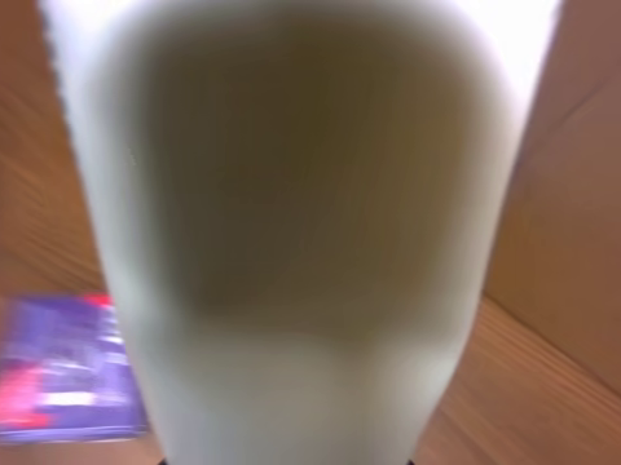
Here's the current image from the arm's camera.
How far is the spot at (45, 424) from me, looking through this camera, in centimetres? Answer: 34.1 centimetres.
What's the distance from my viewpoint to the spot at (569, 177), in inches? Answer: 15.0 inches.
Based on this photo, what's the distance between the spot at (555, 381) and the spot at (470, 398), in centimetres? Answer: 11.3 centimetres.
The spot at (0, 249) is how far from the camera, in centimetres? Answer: 45.2 centimetres.
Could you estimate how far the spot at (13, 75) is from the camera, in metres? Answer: 0.568 metres.
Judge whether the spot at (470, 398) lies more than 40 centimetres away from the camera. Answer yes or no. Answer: Yes.
